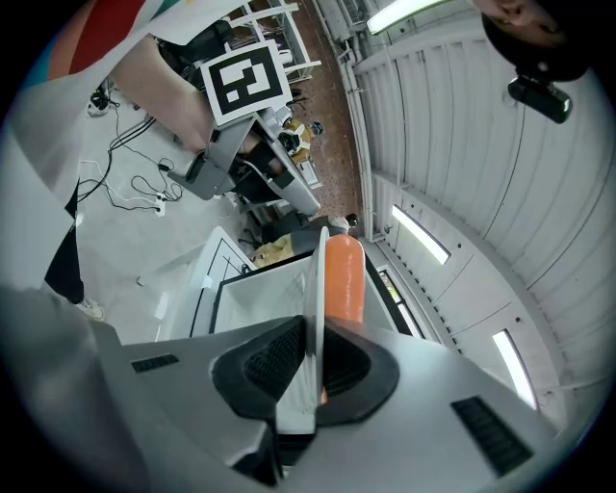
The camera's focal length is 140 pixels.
camera-nearest of the spot at pixel column 346, row 142 and the spot at pixel column 403, row 137 ... The spot at pixel column 403, row 137
depth reading for the spot at pixel column 419, row 141 ... 1.40 m
viewer distance to the spot at pixel column 389, row 238 ... 3.44 m
deeper of the spot at pixel column 352, row 220 and the spot at pixel column 192, row 234 ... The spot at pixel column 352, row 220
the spot at pixel column 352, row 220 / the spot at pixel column 208, row 243 distance ... 1.68 m
the spot at pixel column 208, row 243 depth ... 0.50 m
